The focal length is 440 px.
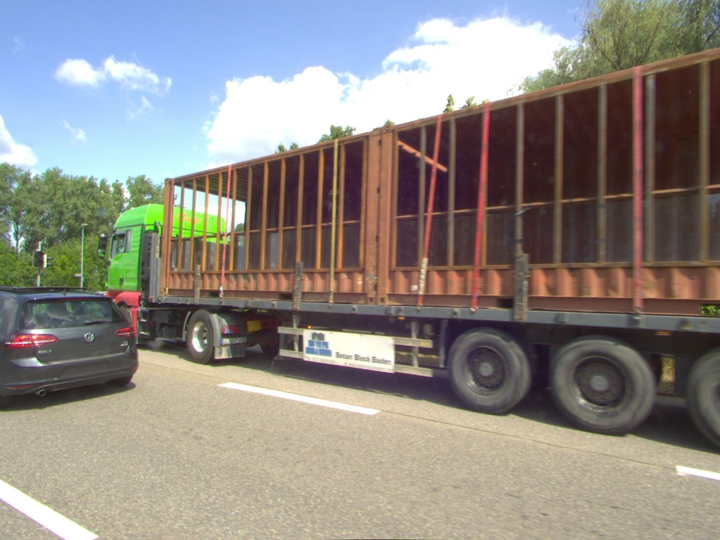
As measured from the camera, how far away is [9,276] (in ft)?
243

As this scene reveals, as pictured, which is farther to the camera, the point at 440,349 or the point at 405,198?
the point at 405,198

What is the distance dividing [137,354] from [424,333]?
401cm

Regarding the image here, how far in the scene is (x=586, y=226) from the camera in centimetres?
701

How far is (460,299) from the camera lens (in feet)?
18.8

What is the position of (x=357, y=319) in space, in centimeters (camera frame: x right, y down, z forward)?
(-4, 79, 737)

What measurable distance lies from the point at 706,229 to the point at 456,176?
405 cm

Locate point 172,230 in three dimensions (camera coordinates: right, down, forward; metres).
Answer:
(-4.17, -0.85, 10.02)

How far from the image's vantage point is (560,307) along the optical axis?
196 inches

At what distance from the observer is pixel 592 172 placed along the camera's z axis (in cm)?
702

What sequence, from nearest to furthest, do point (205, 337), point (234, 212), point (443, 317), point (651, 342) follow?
point (651, 342)
point (443, 317)
point (234, 212)
point (205, 337)

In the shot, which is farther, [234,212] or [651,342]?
[234,212]

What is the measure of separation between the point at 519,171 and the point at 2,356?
7866 millimetres

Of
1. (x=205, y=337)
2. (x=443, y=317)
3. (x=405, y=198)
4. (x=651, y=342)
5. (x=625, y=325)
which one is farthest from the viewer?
(x=205, y=337)

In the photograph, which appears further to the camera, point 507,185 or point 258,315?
point 258,315

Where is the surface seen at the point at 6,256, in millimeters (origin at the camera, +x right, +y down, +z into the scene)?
(-58206, -2089, 75331)

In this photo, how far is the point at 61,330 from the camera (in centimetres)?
564

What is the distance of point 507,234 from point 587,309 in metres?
3.14

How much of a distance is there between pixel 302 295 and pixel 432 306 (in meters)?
2.49

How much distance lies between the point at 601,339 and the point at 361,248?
19.2ft

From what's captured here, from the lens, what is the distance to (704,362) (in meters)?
4.52

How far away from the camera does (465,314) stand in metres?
5.60

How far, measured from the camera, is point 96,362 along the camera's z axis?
5.87 m
